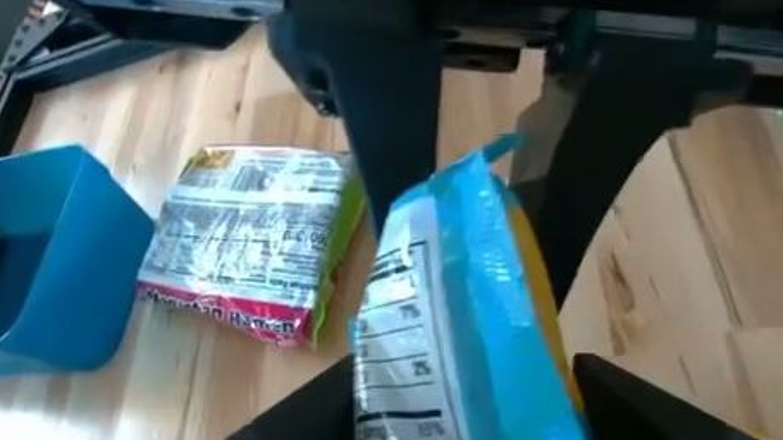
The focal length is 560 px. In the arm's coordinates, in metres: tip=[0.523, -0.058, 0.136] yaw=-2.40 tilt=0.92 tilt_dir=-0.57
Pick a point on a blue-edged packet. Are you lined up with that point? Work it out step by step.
Blue-edged packet: at (450, 401)
Where the gripper would land, going straight down: (478, 382)
Offset right in the picture ≈ 0.003 m
Offset up in the picture ≈ -0.015 m
Picture right, in the arm's axes = (cos(yaw), sin(yaw)) = (cos(-2.40), sin(-2.40)) = (-0.737, -0.675)
Picture up, in the arm's axes = (-sin(yaw), cos(yaw)) = (0.675, -0.737)
Move = offset right * picture right + offset up * picture up = 0.003 * (-0.737, -0.675) + (-0.015) * (0.675, -0.737) = (-0.012, 0.009) m
New position = tip + move = (0.523, -0.058) + (-0.012, 0.009) = (0.511, -0.049) m
Length of the move = sqrt((-0.012)^2 + 0.009^2) = 0.015 m
Lined up (within 0.02 m)? 0.015 < 0.02, so yes
